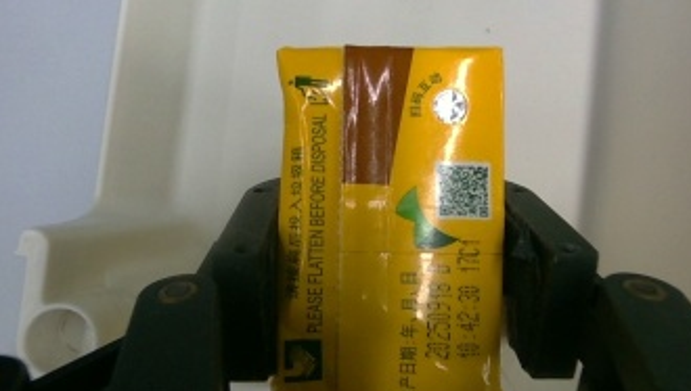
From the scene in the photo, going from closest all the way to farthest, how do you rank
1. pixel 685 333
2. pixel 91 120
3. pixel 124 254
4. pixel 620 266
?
pixel 685 333 < pixel 124 254 < pixel 620 266 < pixel 91 120

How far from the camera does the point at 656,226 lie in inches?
6.74

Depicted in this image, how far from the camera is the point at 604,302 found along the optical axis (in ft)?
0.220

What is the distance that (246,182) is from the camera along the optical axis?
0.615ft

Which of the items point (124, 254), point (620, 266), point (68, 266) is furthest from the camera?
point (620, 266)

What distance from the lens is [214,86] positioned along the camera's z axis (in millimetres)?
191

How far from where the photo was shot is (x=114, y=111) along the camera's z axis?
0.545ft

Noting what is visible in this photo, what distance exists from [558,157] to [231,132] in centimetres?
13.6

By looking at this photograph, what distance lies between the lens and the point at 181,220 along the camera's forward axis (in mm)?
185

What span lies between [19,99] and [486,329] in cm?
20.9

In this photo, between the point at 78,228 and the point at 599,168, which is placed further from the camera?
the point at 599,168

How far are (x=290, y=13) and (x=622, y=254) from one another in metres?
0.166

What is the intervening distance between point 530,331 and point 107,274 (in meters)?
0.109

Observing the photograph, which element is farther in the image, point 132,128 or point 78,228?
point 132,128

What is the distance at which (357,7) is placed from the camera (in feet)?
0.633

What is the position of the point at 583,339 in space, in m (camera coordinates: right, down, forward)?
(0.038, 0.023, 0.071)

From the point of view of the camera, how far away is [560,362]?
0.074 m

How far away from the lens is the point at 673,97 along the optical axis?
175mm

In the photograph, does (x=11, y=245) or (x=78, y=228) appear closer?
(x=78, y=228)

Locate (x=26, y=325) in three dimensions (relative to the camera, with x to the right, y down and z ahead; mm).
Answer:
(-75, 30, 108)

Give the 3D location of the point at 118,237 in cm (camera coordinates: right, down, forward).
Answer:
(-6.8, 1.3, 13.7)

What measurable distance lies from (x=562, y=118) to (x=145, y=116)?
16.8 centimetres

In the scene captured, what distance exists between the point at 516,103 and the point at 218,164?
12.6 cm
